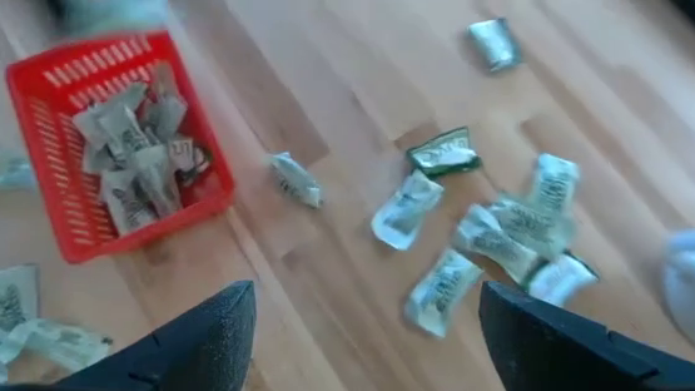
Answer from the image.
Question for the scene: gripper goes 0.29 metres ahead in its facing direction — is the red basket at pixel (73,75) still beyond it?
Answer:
no
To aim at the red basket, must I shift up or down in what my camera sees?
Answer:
From the wrist cam's viewpoint, getting the tool on the red basket means going up.
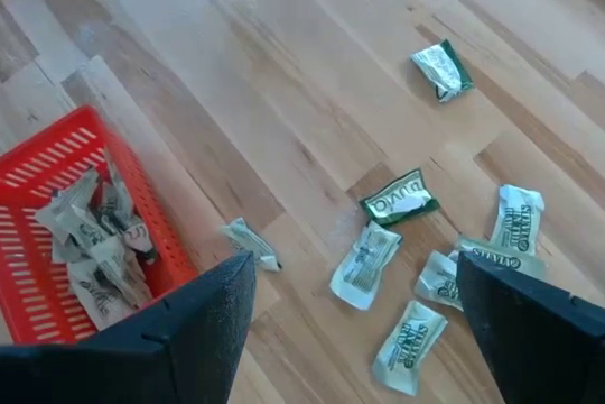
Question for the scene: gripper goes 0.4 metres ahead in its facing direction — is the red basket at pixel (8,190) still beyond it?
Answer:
no
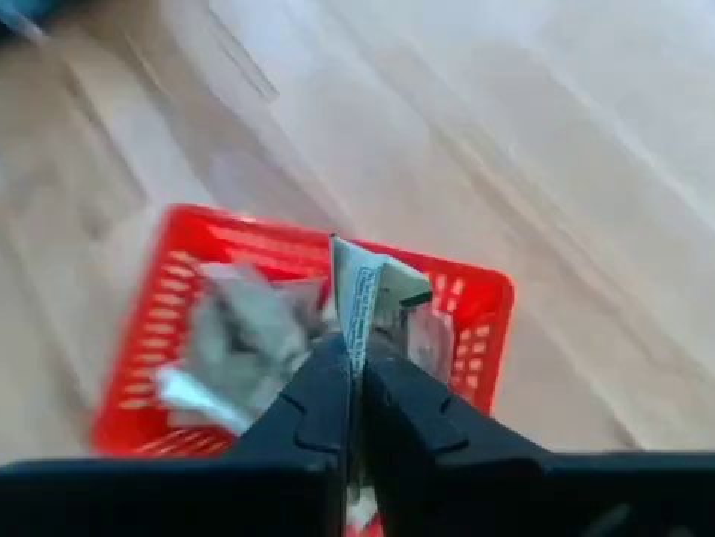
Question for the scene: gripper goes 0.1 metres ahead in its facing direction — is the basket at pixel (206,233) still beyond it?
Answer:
yes
